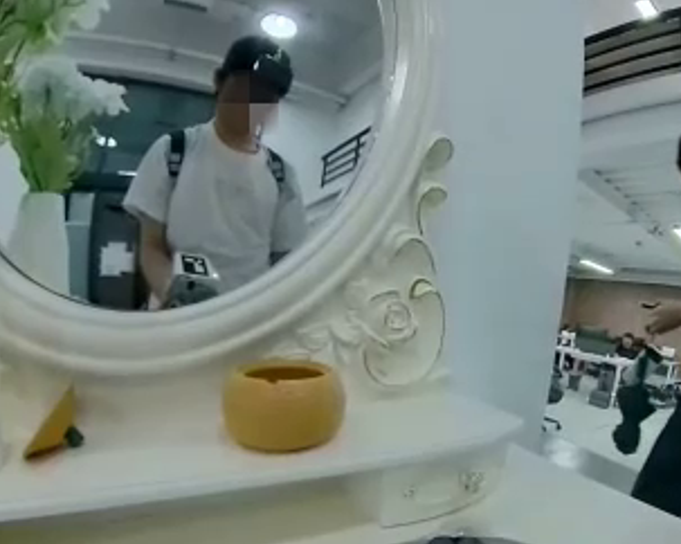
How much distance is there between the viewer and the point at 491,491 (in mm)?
295

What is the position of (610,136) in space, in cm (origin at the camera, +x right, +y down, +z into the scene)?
(196.6, -122.6, 215.2)

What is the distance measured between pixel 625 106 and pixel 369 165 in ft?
9.259

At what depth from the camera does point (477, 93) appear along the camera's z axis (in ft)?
1.620

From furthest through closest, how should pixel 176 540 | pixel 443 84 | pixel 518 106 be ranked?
pixel 518 106
pixel 443 84
pixel 176 540

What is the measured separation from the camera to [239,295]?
315mm

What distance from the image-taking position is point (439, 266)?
0.460 m

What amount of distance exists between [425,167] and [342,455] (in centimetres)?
32.4

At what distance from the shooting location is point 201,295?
0.318 m

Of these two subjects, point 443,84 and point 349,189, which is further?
point 443,84

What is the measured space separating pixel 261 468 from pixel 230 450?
0.036m

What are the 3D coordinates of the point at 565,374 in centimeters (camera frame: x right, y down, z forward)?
(350.8, 149.3, 438.0)

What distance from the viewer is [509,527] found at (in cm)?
23.5

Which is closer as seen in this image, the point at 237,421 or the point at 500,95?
the point at 237,421

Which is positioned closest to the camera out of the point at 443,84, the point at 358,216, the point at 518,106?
the point at 358,216

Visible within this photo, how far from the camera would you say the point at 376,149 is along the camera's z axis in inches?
14.91

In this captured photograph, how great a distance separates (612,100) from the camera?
207.0cm

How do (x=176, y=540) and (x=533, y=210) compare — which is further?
(x=533, y=210)

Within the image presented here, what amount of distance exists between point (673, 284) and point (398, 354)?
18.275ft

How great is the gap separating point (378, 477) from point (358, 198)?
27.1 cm

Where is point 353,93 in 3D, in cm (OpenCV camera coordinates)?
(0.7, -21.1, 40.9)

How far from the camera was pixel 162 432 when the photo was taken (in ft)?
0.856

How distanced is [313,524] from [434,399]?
0.212 m
